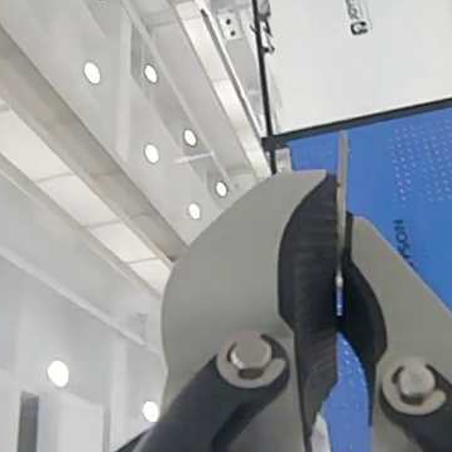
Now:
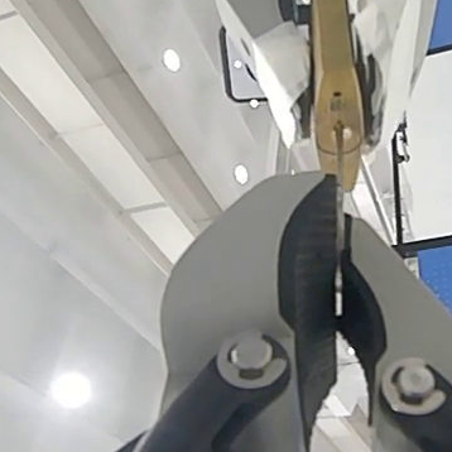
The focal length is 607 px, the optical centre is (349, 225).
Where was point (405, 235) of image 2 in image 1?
[274, 129]
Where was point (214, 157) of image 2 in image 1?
[58, 53]
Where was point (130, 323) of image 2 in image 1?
out of view
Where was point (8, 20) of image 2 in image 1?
out of view
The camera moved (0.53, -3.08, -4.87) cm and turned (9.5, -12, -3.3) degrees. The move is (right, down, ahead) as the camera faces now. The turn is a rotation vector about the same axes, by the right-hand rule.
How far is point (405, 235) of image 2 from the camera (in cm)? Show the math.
In image 1: (274, 129)
Lens distortion: small
Without the rotation = (274, 129) rotated by (-9.5, 12, 3.3) degrees = (405, 230)
Shift in y = 230 - 235 = -5 px, too small to triangulate
Estimated depth ~ 284.1 cm
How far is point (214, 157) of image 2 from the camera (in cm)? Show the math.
In image 1: (58, 53)
Lens distortion: too large to triangulate
Estimated depth ~ 620.0 cm
